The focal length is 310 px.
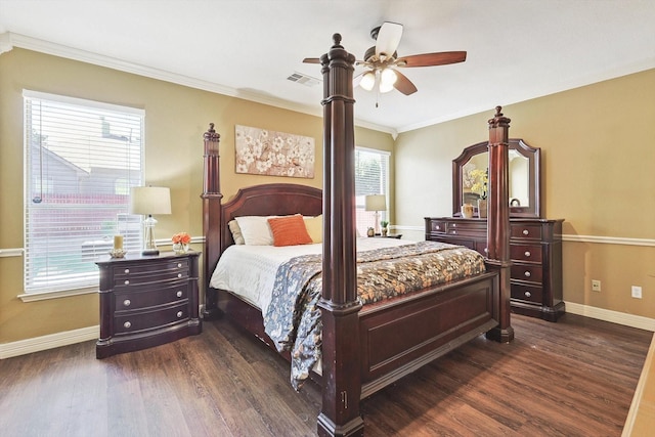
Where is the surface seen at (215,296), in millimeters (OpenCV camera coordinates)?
(-1269, 881, 3486)

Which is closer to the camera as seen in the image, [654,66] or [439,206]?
[654,66]

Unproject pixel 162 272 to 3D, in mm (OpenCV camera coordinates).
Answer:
(-1522, 500, 2836)

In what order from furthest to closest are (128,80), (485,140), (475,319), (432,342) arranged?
(485,140)
(128,80)
(475,319)
(432,342)

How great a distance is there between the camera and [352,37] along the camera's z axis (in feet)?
8.71

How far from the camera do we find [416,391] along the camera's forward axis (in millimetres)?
2107

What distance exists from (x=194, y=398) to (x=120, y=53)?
3093 mm

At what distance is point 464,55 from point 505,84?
1.77 meters

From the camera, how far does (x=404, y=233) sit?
5559 mm

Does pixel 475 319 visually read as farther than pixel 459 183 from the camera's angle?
No

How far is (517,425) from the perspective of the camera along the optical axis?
5.75 ft

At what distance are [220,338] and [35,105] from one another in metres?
2.67

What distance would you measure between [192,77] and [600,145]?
4586 millimetres

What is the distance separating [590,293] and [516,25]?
2.99m

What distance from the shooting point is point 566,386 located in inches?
83.6

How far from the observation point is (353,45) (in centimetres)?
278

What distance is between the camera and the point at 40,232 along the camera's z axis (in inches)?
108

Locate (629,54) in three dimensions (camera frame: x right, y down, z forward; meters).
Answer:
(2.90, -1.57, 2.95)

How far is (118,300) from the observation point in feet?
8.62

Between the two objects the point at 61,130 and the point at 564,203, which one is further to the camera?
the point at 564,203

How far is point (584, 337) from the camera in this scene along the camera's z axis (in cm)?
293

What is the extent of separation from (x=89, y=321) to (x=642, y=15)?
17.5 feet

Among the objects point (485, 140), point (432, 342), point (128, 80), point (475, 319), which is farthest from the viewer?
point (485, 140)
